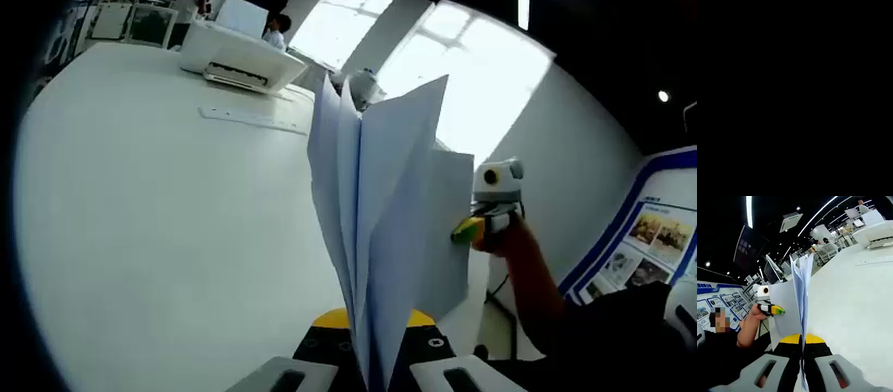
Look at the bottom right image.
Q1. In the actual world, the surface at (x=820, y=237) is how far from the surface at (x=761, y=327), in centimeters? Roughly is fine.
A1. 645 cm

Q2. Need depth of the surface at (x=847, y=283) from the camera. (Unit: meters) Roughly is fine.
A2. 0.30 m

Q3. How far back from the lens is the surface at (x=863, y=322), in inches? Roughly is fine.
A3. 5 in

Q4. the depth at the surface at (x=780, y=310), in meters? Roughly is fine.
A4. 0.27 m

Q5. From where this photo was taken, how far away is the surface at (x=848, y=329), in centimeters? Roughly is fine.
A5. 16 cm

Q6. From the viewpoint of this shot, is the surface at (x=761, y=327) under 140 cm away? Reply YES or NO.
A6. NO

